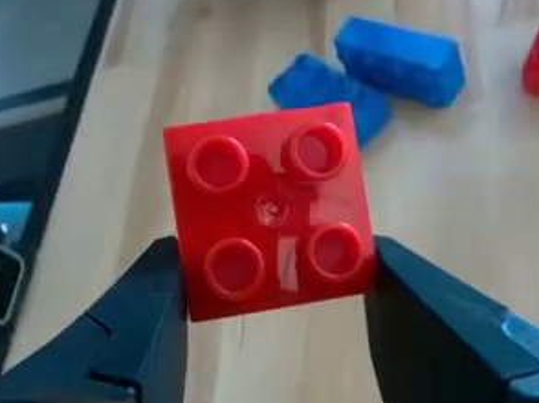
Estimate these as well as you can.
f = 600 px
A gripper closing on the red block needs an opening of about 30 millimetres.
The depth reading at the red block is 94 millimetres.
